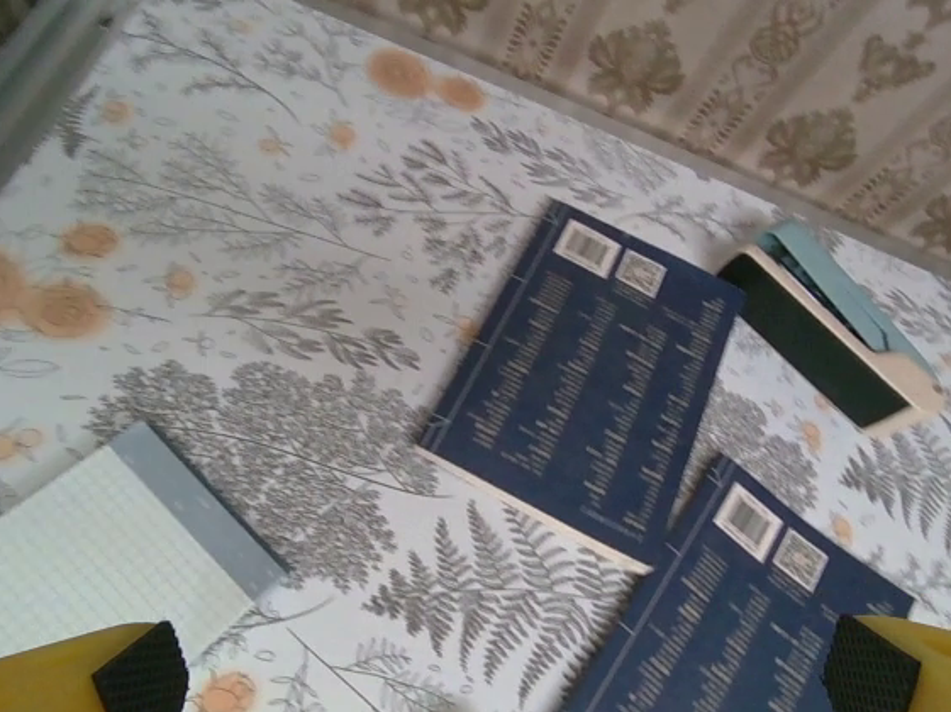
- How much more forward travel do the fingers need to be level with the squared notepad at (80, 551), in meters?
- approx. 0.136 meters
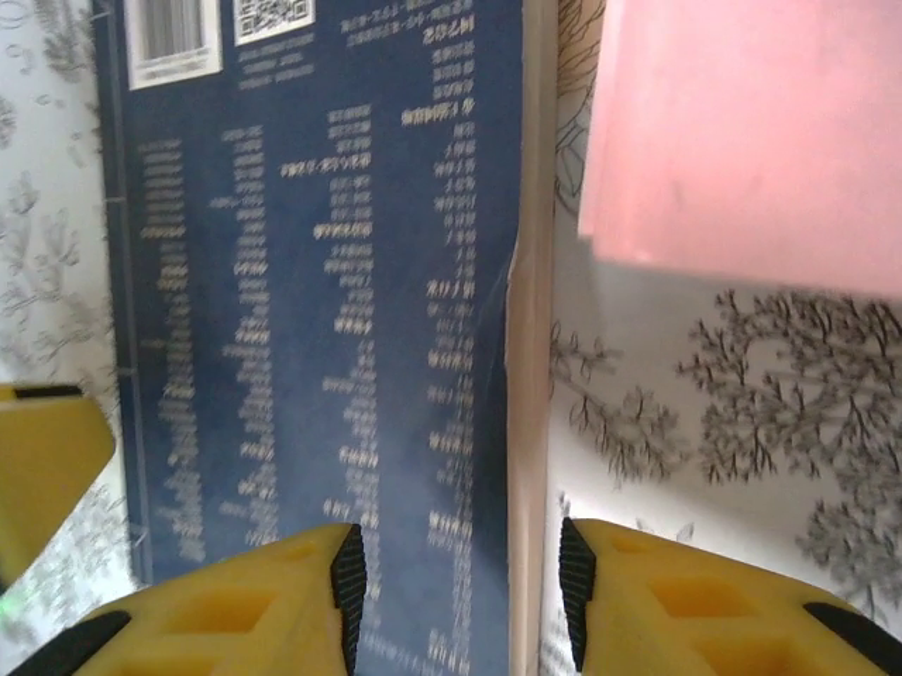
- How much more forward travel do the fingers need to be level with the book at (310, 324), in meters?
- approx. 0.046 meters
